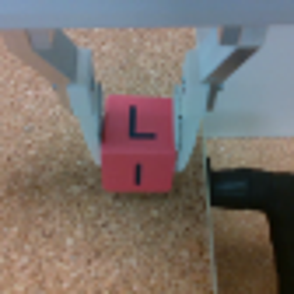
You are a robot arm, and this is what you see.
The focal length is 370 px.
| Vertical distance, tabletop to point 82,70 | 8.2 centimeters. |
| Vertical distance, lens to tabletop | 17.9 centimeters. |
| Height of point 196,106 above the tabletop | 6.2 centimeters. |
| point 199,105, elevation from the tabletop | 6.3 centimeters. |
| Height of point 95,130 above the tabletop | 5.4 centimeters. |
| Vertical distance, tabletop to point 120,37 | 0.0 centimeters. |
